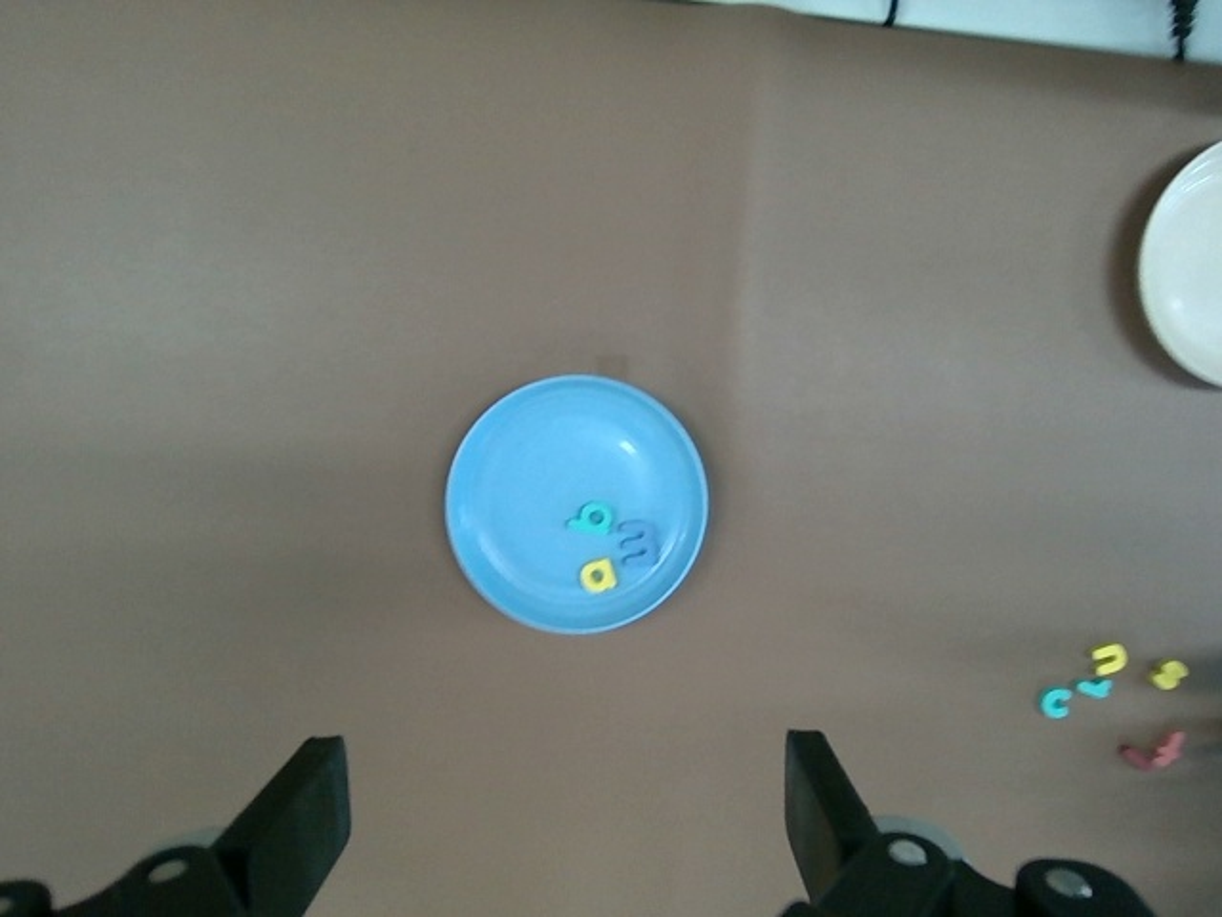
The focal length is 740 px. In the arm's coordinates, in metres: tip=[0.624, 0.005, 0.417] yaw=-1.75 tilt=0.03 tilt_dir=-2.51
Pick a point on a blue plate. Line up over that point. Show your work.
Blue plate: pixel (579, 488)
Spot straight below the gripper: (591, 487)
Error right in the picture ≈ -0.010 m
Error up in the picture ≈ -0.001 m
Picture right, in the arm's axes = (cos(yaw), sin(yaw)) = (cos(-1.75), sin(-1.75)) = (-0.178, -0.984)
Picture up, in the arm's axes = (-sin(yaw), cos(yaw)) = (0.984, -0.178)
Move = error right · picture right + error up · picture up = -0.010 · (-0.178, -0.984) + (-0.001) · (0.984, -0.178) = (0.001, 0.010) m
Target = tip + move = (0.624, 0.005) + (0.001, 0.010) = (0.625, 0.015) m
Distance to move = √(0.001² + 0.010²) = 0.010 m
Lined up to begin with (within 0.02 m)? 0.010 < 0.02, so yes
